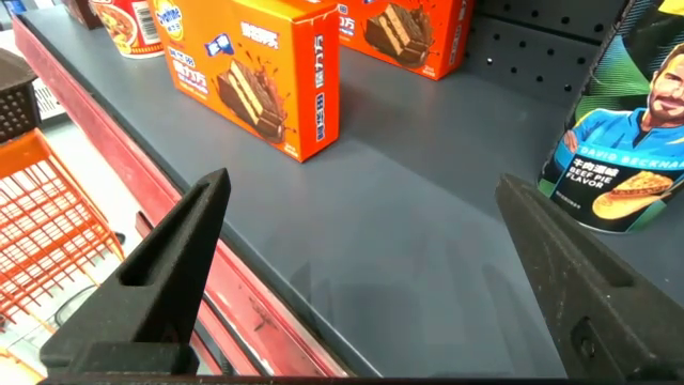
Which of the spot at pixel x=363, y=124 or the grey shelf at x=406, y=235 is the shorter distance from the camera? The grey shelf at x=406, y=235.
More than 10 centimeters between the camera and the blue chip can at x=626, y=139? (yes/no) Yes.
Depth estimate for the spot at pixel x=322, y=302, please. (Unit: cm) Approximately 19.6 centimeters.
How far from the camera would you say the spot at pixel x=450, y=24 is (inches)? Approximately 13.1 inches.
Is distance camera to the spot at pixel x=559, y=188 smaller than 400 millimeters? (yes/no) Yes.
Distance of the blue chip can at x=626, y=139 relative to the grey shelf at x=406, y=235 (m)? Approximately 0.131 meters.
